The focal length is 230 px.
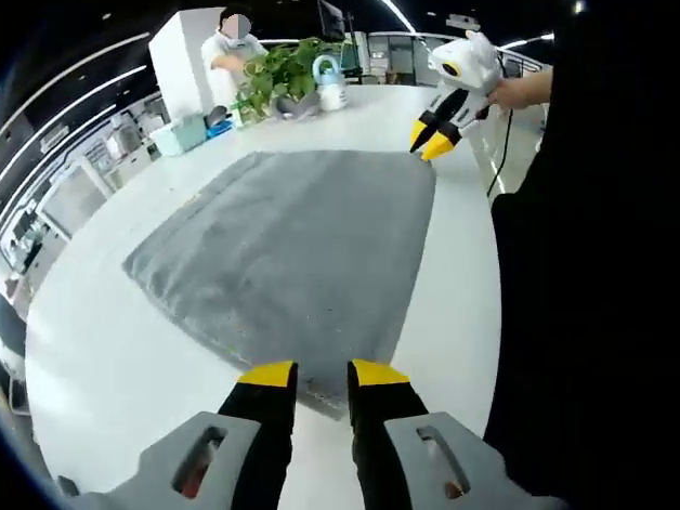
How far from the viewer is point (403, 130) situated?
0.451 m

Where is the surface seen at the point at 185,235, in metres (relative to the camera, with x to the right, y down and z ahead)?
(-0.204, -0.027, 0.255)

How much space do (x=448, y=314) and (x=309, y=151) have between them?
0.365 meters

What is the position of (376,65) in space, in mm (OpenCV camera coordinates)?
(1117, -5464, 4891)

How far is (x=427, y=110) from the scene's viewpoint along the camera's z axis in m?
0.265

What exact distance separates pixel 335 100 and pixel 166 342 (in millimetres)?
782

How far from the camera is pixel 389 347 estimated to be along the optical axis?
0.146m

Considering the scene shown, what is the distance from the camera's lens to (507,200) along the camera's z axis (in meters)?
0.239

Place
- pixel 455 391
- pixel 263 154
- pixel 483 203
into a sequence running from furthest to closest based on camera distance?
pixel 263 154
pixel 483 203
pixel 455 391

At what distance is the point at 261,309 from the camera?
17.1 centimetres

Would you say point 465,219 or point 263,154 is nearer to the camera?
point 465,219

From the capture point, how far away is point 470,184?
0.910ft

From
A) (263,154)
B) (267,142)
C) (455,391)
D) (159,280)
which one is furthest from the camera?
(267,142)

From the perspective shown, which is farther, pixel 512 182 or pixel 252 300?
pixel 512 182

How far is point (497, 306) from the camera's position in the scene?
153 mm

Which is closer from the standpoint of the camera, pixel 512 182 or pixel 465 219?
pixel 465 219

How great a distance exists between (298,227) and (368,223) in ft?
0.237

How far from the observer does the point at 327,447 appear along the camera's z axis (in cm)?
10.2

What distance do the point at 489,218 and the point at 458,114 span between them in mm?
141

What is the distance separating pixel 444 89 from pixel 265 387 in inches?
14.89

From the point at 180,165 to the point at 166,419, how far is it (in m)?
0.687

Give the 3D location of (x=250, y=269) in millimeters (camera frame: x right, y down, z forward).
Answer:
(-82, 13, 200)

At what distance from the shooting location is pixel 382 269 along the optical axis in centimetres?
19.1
